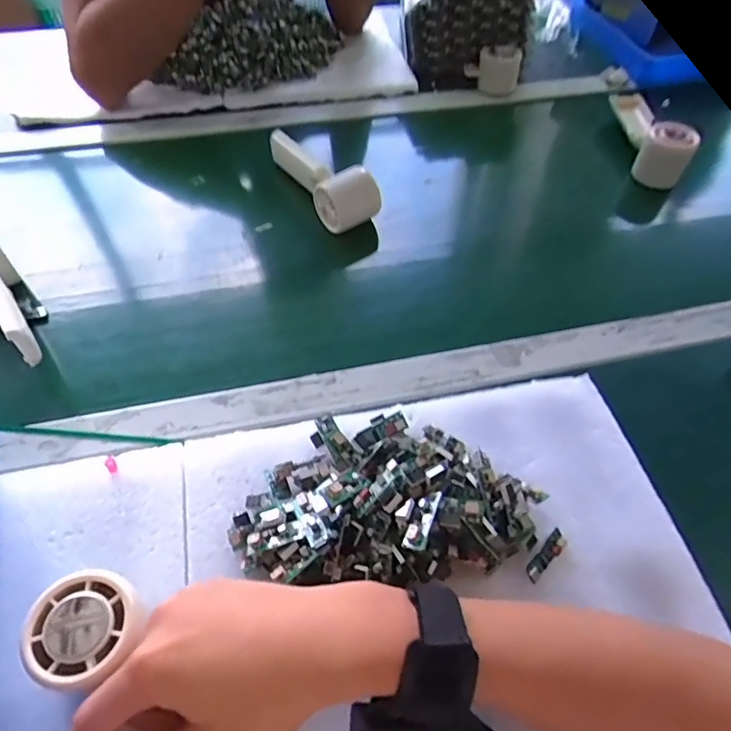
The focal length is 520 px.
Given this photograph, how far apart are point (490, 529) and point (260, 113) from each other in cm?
67.1

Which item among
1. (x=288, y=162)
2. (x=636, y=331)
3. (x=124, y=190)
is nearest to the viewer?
(x=636, y=331)

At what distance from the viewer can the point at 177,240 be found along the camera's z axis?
3.071 feet

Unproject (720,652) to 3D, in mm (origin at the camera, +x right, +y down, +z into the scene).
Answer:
(192, 155, 281)

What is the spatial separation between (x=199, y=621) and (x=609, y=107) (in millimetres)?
804

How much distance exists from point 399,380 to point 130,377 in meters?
0.24

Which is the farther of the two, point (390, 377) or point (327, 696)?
point (390, 377)

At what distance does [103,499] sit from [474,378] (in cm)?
30.7

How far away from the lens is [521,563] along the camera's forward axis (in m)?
0.34

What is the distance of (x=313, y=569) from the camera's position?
1.066 ft

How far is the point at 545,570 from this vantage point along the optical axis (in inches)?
13.29

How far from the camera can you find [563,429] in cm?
40.8

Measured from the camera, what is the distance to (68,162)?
76.4 cm

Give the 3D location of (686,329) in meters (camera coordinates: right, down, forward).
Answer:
(0.312, -0.035, 0.506)

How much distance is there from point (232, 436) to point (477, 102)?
65.8cm

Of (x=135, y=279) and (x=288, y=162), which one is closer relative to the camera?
(x=288, y=162)

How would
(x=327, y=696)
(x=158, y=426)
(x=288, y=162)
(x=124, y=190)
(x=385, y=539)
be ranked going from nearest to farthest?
(x=327, y=696) < (x=385, y=539) < (x=158, y=426) < (x=288, y=162) < (x=124, y=190)

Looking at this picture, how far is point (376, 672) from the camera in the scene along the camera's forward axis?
9.54 inches

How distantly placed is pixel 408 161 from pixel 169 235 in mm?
451

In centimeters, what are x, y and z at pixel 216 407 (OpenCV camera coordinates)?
(-12.7, 3.6, 44.2)

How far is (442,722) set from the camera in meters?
0.26

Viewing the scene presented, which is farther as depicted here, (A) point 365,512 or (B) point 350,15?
(B) point 350,15

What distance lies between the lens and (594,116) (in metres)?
0.80
